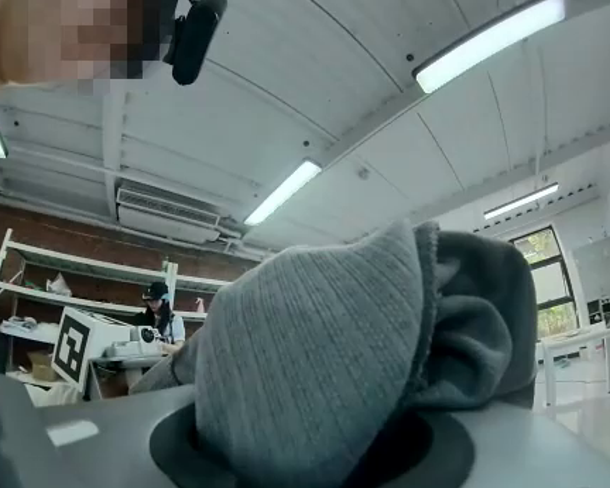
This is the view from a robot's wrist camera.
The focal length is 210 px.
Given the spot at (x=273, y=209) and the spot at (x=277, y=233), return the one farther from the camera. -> The spot at (x=277, y=233).
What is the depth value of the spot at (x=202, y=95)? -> 1.48 metres.
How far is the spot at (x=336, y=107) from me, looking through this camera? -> 1.67 metres.
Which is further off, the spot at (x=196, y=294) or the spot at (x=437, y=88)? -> The spot at (x=196, y=294).
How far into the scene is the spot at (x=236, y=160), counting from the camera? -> 2.18 metres.
